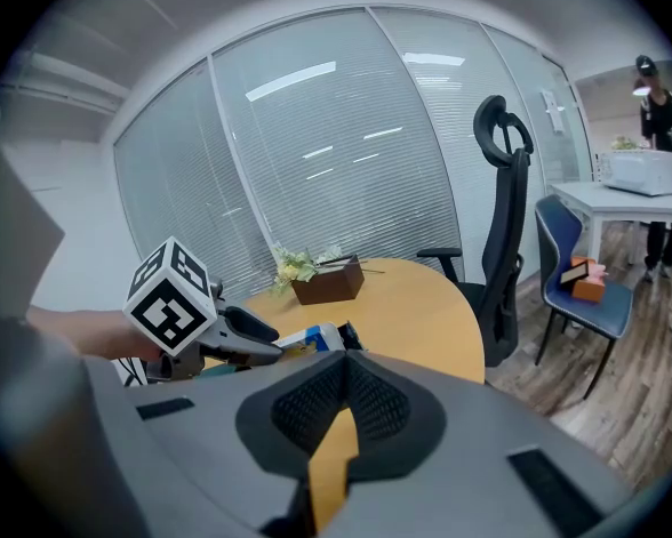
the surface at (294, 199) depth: 34.2 inches
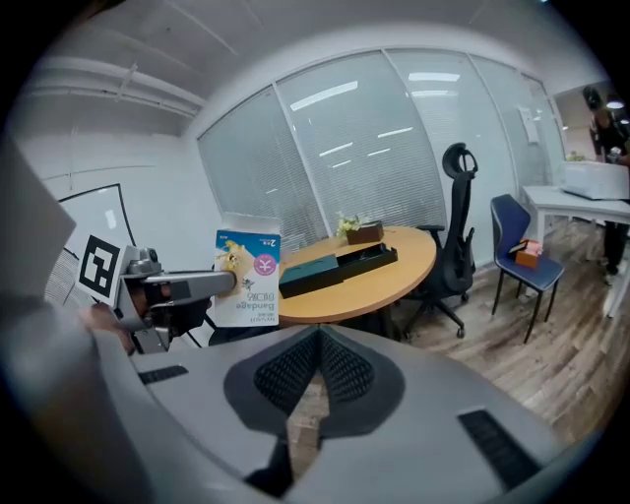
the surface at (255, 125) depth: 44.0 inches
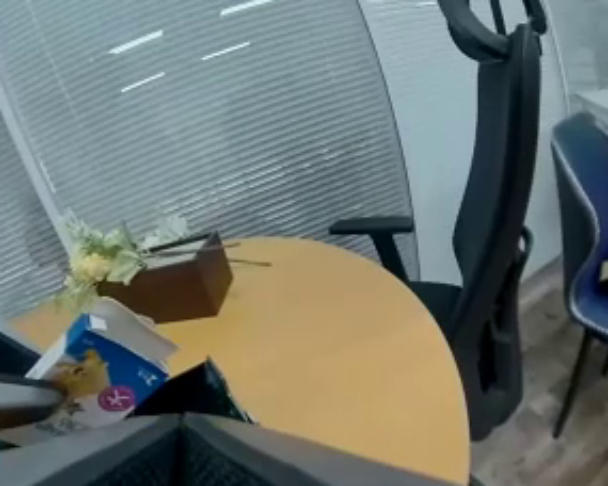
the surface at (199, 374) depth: 11.6 inches
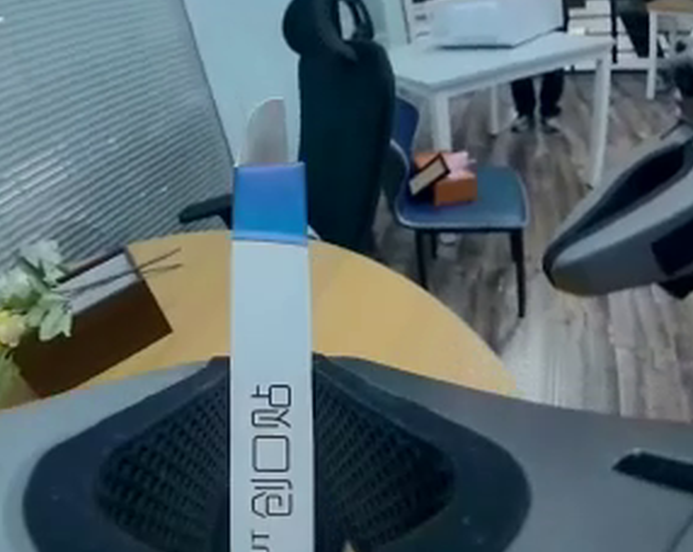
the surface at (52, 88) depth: 22.7 inches
